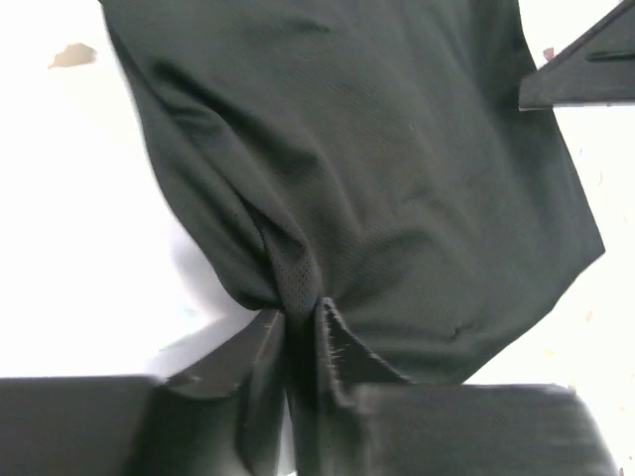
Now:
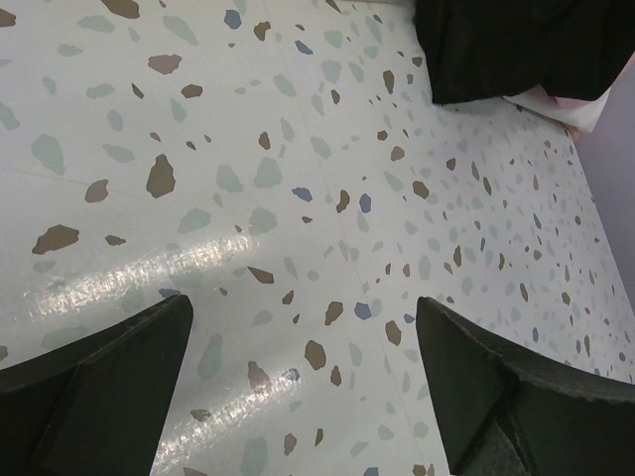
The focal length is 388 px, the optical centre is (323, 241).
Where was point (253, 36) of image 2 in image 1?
out of view
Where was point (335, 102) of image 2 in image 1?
out of view
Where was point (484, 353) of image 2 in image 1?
on the gripper
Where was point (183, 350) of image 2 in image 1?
on the gripper
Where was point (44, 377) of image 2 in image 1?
on the gripper
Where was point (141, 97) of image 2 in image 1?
out of view
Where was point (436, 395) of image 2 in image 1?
on the gripper
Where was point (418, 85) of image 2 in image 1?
out of view
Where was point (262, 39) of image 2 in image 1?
out of view
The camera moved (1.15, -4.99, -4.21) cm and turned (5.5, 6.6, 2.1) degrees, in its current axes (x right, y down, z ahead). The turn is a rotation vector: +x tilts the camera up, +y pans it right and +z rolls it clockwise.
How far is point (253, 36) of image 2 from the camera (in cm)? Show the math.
Match in image 1: out of view, so can't triangulate
Estimated depth ≈ 26.6 cm
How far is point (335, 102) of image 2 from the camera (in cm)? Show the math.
Match in image 1: out of view, so can't triangulate
Estimated depth ≈ 30.0 cm
